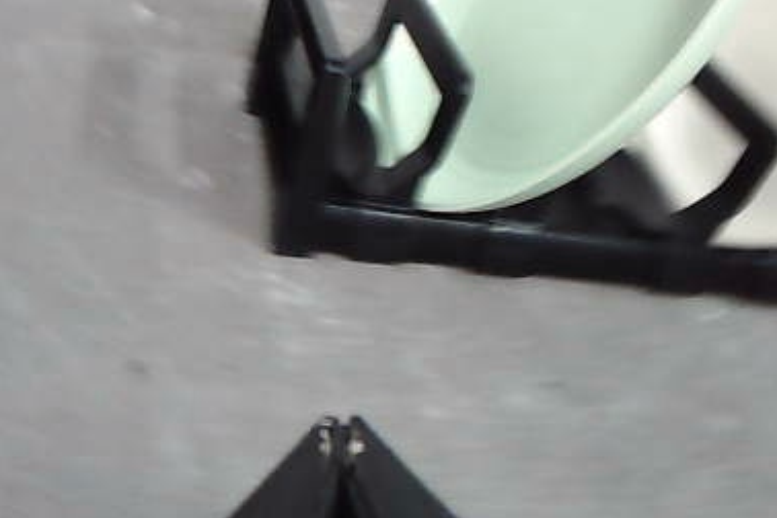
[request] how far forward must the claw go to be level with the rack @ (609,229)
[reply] The rack @ (609,229) is 27.7 centimetres ahead.
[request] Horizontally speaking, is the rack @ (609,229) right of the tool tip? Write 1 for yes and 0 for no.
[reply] 1
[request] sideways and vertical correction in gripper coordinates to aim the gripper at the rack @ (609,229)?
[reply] It's 11.9 centimetres right and 6.0 centimetres down in the gripper's frame.
